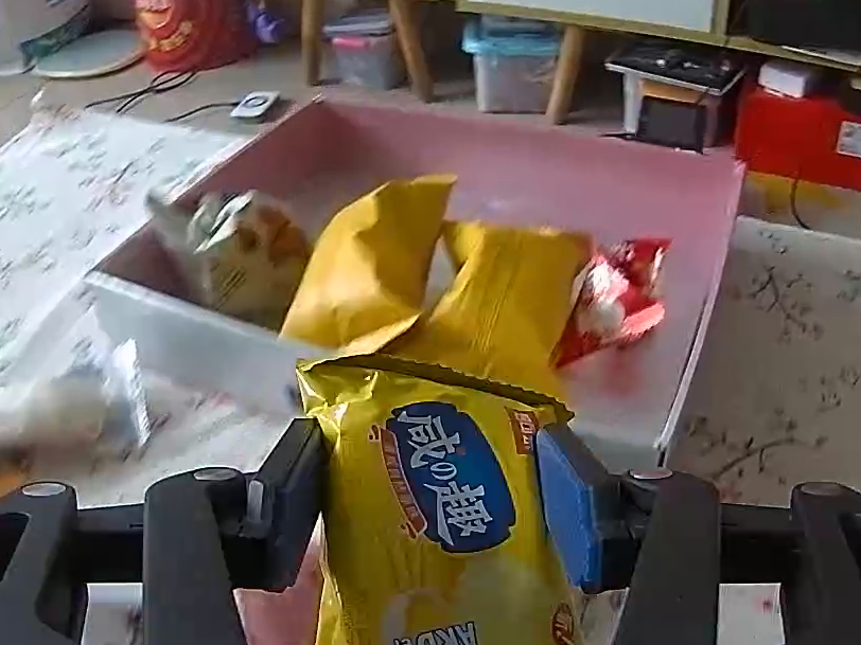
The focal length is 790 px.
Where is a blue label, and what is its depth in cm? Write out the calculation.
Position in the image: (445, 466)
Edges: (408, 496), (494, 453)
Apparent size = sqrt((494 - 408)^2 + (496 - 453)^2) = 96 px
Physical size ≈ 1.5 cm
Distance = focal length * physical size / apparent size = 790 * 1.5 / 96 = 12.3 cm
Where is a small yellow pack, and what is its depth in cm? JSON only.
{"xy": [440, 557], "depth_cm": 11.3}
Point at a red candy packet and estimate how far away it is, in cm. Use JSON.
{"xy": [617, 308], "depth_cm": 31.5}
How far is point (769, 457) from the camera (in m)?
0.284
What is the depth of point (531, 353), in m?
0.284
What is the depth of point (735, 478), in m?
0.276
